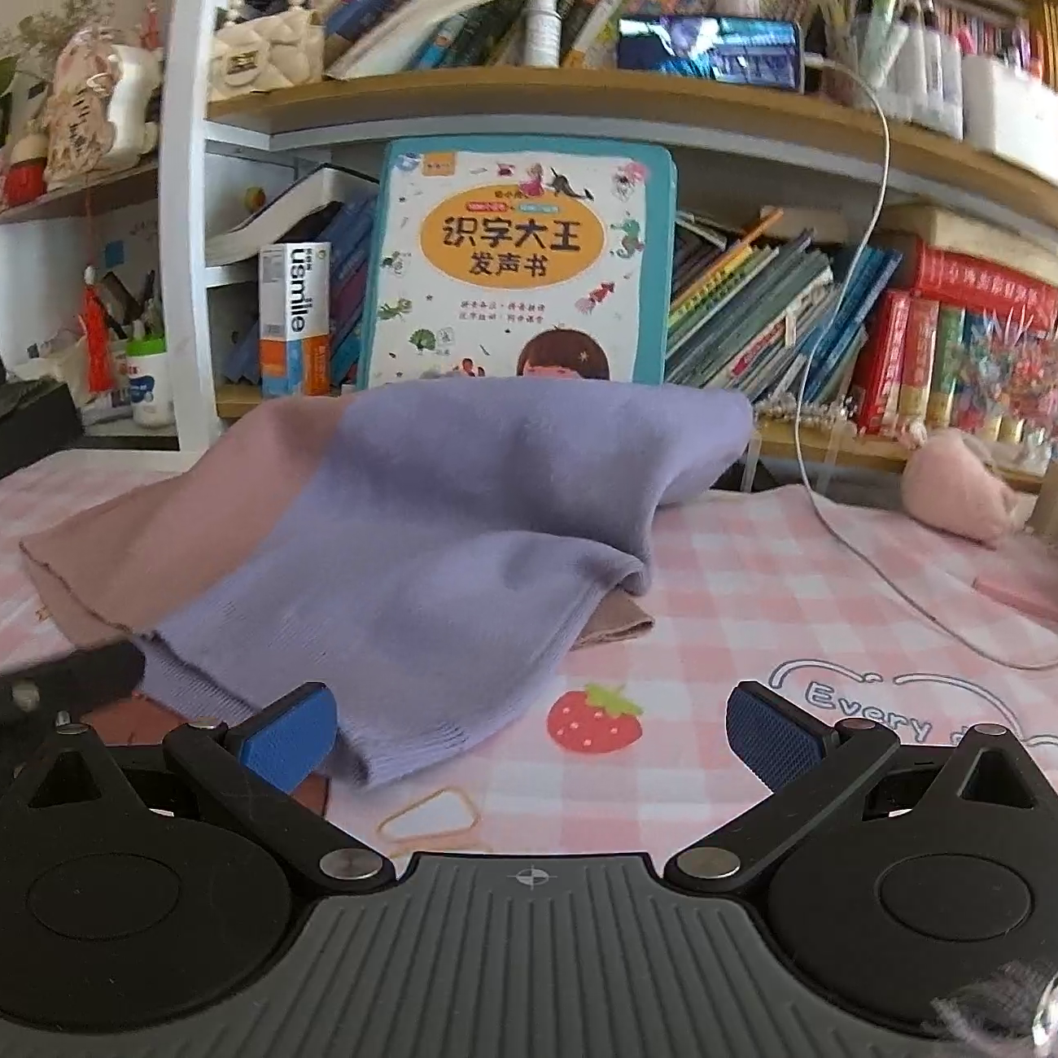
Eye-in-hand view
[request] Teleop here, how wide is the strawberry so I can set the jaws (mm)? Return JSON.
[reply] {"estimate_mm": 38}
[request] The teal-bordered picture book or the strawberry: which one is farther away from the camera? Return JSON.
[reply] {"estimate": "teal-bordered picture book"}
[request] What's the camera's distance to the tabletop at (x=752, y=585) (mm)? Return JSON.
[reply] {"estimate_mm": 336}
